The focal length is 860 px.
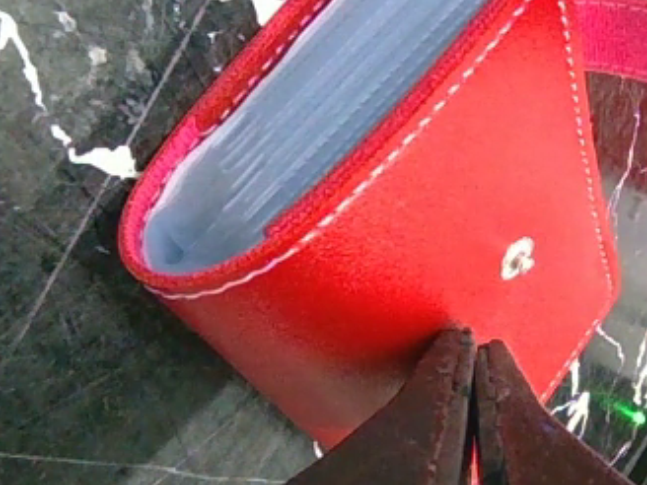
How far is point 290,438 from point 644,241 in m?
0.181

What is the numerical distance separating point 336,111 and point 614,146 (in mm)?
147

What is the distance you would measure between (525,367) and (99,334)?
8.9 cm

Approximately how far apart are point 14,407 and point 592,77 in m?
0.156

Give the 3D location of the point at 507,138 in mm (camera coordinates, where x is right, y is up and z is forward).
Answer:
(28, 16, 125)

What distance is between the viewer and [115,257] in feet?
0.391

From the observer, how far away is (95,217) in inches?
4.50

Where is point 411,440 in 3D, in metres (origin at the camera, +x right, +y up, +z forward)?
(0.010, -0.022, 0.094)

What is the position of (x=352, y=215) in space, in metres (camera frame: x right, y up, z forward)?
(0.004, 0.003, 0.107)

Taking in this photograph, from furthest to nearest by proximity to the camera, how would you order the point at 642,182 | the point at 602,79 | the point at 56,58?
the point at 642,182 → the point at 602,79 → the point at 56,58

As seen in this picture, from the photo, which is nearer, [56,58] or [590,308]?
[56,58]

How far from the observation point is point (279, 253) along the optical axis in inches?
4.07

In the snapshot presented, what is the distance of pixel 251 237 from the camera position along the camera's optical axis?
11.2 centimetres

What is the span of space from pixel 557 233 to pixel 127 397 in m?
0.079

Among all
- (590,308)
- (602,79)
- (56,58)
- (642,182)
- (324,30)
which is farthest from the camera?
(642,182)

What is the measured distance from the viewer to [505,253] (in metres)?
0.144

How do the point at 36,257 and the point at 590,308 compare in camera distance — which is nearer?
the point at 36,257

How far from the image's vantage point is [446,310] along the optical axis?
0.458 ft

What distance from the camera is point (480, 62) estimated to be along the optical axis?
110 millimetres

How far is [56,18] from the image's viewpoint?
100 mm

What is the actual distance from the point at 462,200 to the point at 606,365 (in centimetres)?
21.6

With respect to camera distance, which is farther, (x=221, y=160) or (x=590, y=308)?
(x=590, y=308)

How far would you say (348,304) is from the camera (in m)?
0.119
